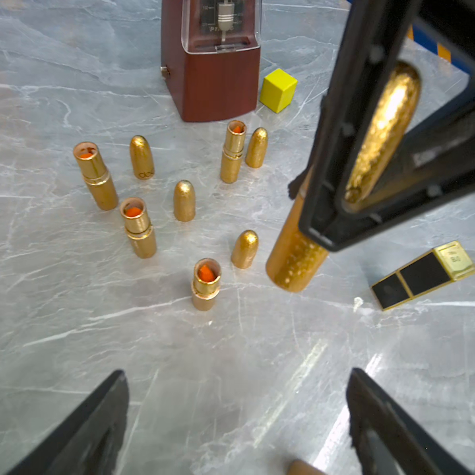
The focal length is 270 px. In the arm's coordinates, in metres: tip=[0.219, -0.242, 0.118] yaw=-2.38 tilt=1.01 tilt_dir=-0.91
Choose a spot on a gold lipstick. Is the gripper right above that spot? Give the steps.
Gold lipstick: at (298, 258)
Going straight down, the gripper lands at: (215, 391)
Offset right in the image ≈ 0.016 m
Offset up in the image ≈ 0.034 m
Image right, in the arm's axes = (cos(yaw), sin(yaw)) = (cos(-2.38), sin(-2.38)) = (-0.724, -0.690)
Image up, in the arm's axes = (-sin(yaw), cos(yaw)) = (0.690, -0.724)
Move = offset right × image right + offset up × image up = 0.016 × (-0.724, -0.690) + 0.034 × (0.690, -0.724) = (0.012, -0.036) m
Goal = tip + move = (0.219, -0.242) + (0.012, -0.036) = (0.231, -0.278) m
Distance to move = √(0.012² + (-0.036)²) = 0.038 m
Lined up (within 0.02 m)? 0.038 ≥ 0.02, so no
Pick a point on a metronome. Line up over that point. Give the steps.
Metronome: at (217, 81)
Going straight down, the gripper lands at: (215, 391)
Offset right in the image ≈ -0.015 m
Offset up in the image ≈ 0.255 m
Image right, in the arm's axes = (cos(yaw), sin(yaw)) = (cos(-2.38), sin(-2.38)) = (-0.724, -0.690)
Image up, in the arm's axes = (-sin(yaw), cos(yaw)) = (0.690, -0.724)
Move = offset right × image right + offset up × image up = -0.015 × (-0.724, -0.690) + 0.255 × (0.690, -0.724) = (0.187, -0.174) m
Goal = tip + move = (0.219, -0.242) + (0.187, -0.174) = (0.406, -0.416) m
Distance to move = √(0.187² + (-0.174)²) = 0.255 m
Lined up to begin with (within 0.02 m)? 0.255 ≥ 0.02, so no
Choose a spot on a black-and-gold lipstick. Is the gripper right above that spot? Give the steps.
Black-and-gold lipstick: at (423, 273)
Going straight down, the gripper lands at: (215, 391)
Offset right in the image ≈ 0.138 m
Offset up in the image ≈ 0.066 m
Image right, in the arm's axes = (cos(yaw), sin(yaw)) = (cos(-2.38), sin(-2.38)) = (-0.724, -0.690)
Image up, in the arm's axes = (-sin(yaw), cos(yaw)) = (0.690, -0.724)
Move = offset right × image right + offset up × image up = 0.138 × (-0.724, -0.690) + 0.066 × (0.690, -0.724) = (-0.054, -0.143) m
Goal = tip + move = (0.219, -0.242) + (-0.054, -0.143) = (0.165, -0.385) m
Distance to move = √((-0.054)² + (-0.143)²) = 0.153 m
Lined up (within 0.02 m)? 0.153 ≥ 0.02, so no
